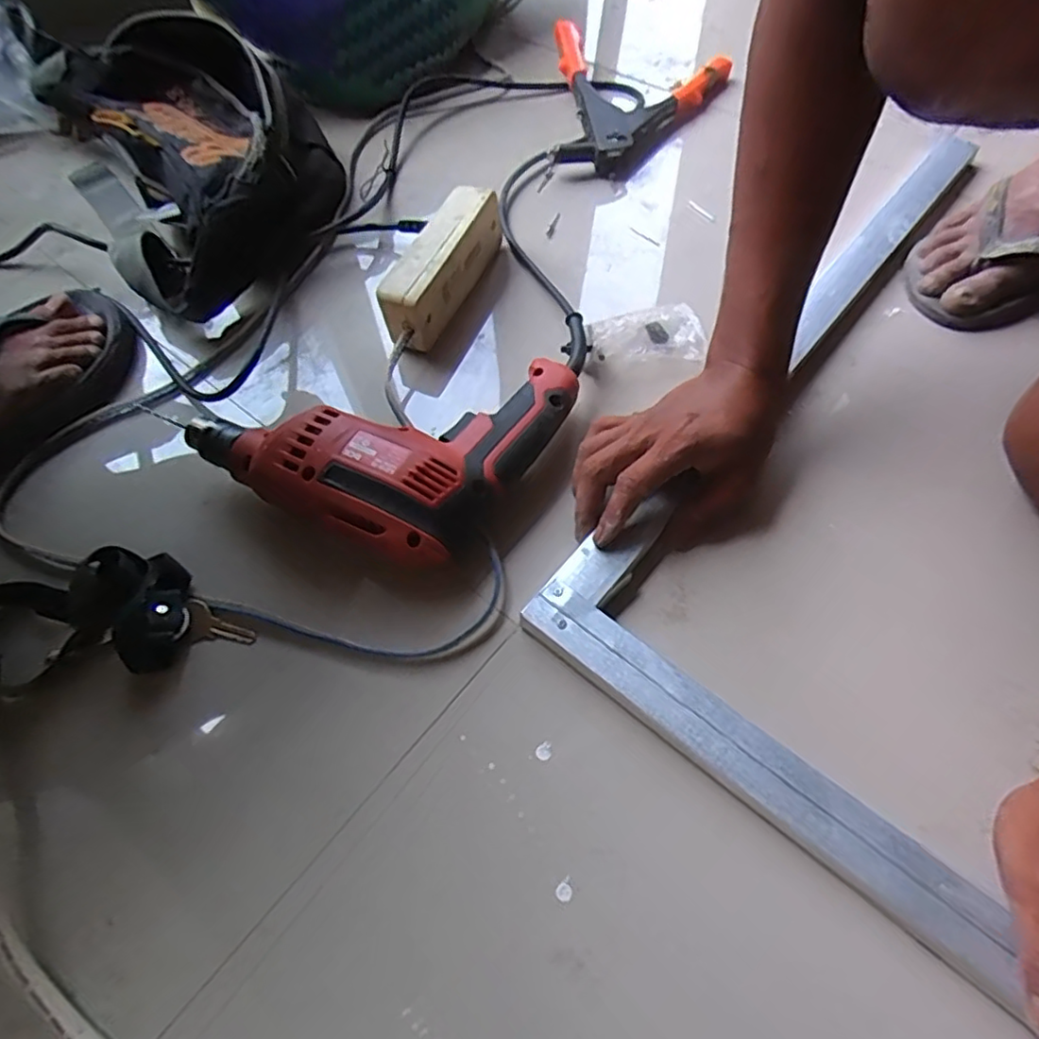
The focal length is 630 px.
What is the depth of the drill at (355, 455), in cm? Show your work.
Endpoints: (187, 444), (579, 384)
Actual size: about 29.3 cm
Size in the image = sqrt((579 - 187)^2 + (444 - 384)^2) = 397 px
Distance = focal length * actual size / size in the image = 630 * 29.3 / 397 = 46.5 cm
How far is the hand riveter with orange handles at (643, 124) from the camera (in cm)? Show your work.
Endpoints: (558, 67), (731, 67)
Actual size: about 18.5 cm
Size in the image = 731 - 558 = 173 px
Distance = focal length * actual size / size in the image = 630 * 18.5 / 173 = 67.4 cm
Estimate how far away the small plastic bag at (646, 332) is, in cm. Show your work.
Endpoints: (586, 333), (704, 332)
Actual size: about 9.7 cm
Size in the image = sqrt((704 - 586)^2 + (333 - 332)^2) = 118 px
Distance = focal length * actual size / size in the image = 630 * 9.7 / 118 = 51.8 cm
